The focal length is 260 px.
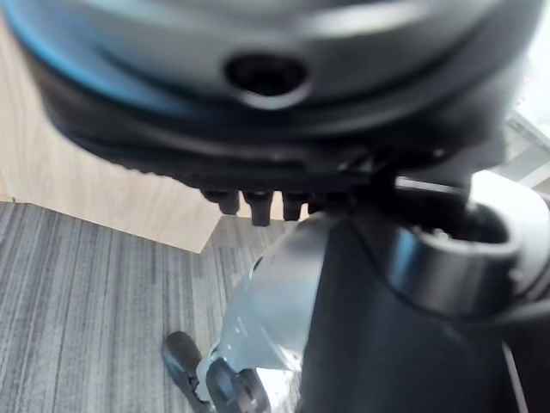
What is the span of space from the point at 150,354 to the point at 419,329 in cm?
63.1

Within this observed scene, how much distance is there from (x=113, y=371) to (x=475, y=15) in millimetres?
669

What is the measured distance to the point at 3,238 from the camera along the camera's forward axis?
513 millimetres

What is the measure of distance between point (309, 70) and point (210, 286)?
68.3 cm

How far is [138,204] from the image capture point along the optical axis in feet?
2.07

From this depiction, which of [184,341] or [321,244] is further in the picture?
[184,341]

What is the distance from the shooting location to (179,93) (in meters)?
0.06

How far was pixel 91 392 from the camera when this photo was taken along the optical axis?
467 millimetres

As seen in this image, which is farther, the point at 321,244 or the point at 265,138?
the point at 321,244

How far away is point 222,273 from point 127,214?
27.6 cm

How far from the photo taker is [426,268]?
55 mm

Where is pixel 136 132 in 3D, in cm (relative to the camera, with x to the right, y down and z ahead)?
(-4.0, -2.4, 6.8)

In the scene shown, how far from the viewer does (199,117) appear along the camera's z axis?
0.06 meters

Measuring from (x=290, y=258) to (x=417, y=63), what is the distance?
0.253 feet

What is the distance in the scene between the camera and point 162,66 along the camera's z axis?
5.7 centimetres

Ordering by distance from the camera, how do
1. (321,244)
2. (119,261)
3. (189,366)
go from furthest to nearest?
(119,261) → (189,366) → (321,244)

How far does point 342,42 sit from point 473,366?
0.07m

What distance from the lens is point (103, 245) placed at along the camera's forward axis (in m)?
0.60

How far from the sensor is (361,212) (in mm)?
61

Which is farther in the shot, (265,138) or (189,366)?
(189,366)

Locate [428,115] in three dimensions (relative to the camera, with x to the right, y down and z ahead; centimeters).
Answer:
(2.5, -1.9, 4.5)

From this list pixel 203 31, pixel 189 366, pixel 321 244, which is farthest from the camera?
pixel 189 366

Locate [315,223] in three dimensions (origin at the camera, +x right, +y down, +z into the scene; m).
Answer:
(0.010, 0.000, 0.090)
